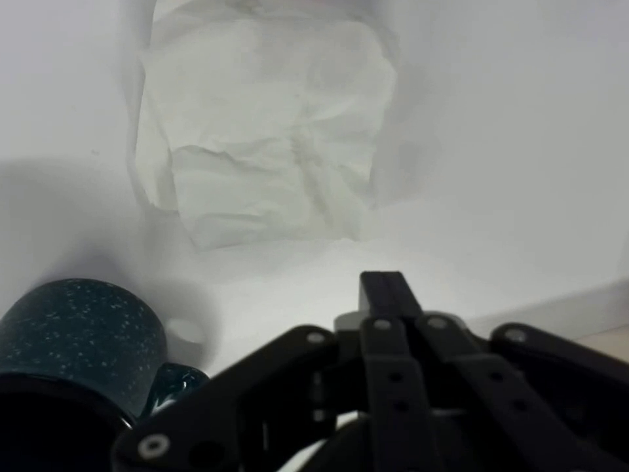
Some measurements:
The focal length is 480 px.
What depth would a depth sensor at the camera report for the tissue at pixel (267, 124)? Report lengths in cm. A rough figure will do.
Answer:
25 cm.
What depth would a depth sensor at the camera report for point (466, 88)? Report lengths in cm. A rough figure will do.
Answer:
26 cm.
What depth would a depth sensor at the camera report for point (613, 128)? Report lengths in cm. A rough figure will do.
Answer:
28 cm.
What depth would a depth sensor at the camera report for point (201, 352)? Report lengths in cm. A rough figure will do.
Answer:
31 cm.
